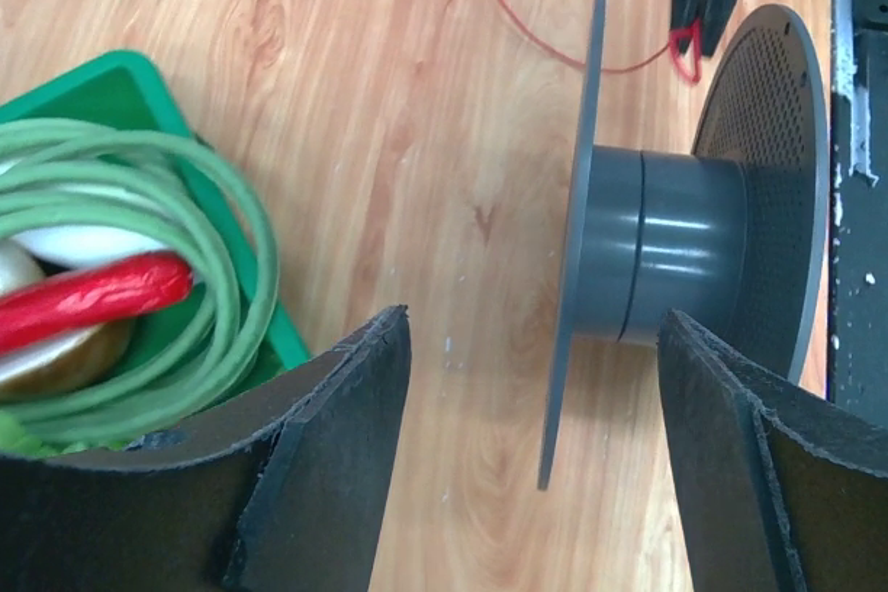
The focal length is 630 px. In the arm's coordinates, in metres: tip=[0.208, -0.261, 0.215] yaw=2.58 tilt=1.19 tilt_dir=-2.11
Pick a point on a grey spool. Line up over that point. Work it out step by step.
Grey spool: at (697, 228)
Spot straight below the gripper: (553, 390)
Error right in the image ≈ 0.054 m
Error up in the image ≈ 0.047 m
Image right, in the arm's axes = (cos(yaw), sin(yaw)) = (cos(2.58), sin(2.58)) = (-0.846, 0.533)
Image up, in the arm's axes = (-sin(yaw), cos(yaw)) = (-0.533, -0.846)
Move = error right * image right + error up * image up = 0.054 * (-0.846, 0.533) + 0.047 * (-0.533, -0.846) = (-0.071, -0.011) m
Goal = tip + move = (0.208, -0.261) + (-0.071, -0.011) = (0.137, -0.272) m
Distance to move = sqrt((-0.071)^2 + (-0.011)^2) = 0.072 m
Lined up before the move (within 0.02 m)? 0.072 >= 0.02, so no
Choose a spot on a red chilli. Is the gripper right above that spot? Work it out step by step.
Red chilli: at (137, 286)
Spot straight below the gripper: (553, 390)
Error right in the image ≈ -0.194 m
Error up in the image ≈ 0.040 m
Image right, in the arm's axes = (cos(yaw), sin(yaw)) = (cos(2.58), sin(2.58)) = (-0.846, 0.533)
Image up, in the arm's axes = (-sin(yaw), cos(yaw)) = (-0.533, -0.846)
Move = error right * image right + error up * image up = -0.194 * (-0.846, 0.533) + 0.040 * (-0.533, -0.846) = (0.143, -0.137) m
Goal = tip + move = (0.208, -0.261) + (0.143, -0.137) = (0.351, -0.398) m
Distance to move = sqrt(0.143^2 + (-0.137)^2) = 0.198 m
Lined up (within 0.02 m)? 0.198 >= 0.02, so no
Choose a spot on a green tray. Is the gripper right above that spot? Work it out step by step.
Green tray: at (111, 92)
Spot straight below the gripper: (553, 390)
Error right in the image ≈ -0.239 m
Error up in the image ≈ 0.151 m
Image right, in the arm's axes = (cos(yaw), sin(yaw)) = (cos(2.58), sin(2.58)) = (-0.846, 0.533)
Image up, in the arm's axes = (-sin(yaw), cos(yaw)) = (-0.533, -0.846)
Move = error right * image right + error up * image up = -0.239 * (-0.846, 0.533) + 0.151 * (-0.533, -0.846) = (0.122, -0.255) m
Goal = tip + move = (0.208, -0.261) + (0.122, -0.255) = (0.330, -0.516) m
Distance to move = sqrt(0.122^2 + (-0.255)^2) = 0.283 m
Lined up (within 0.02 m)? 0.283 >= 0.02, so no
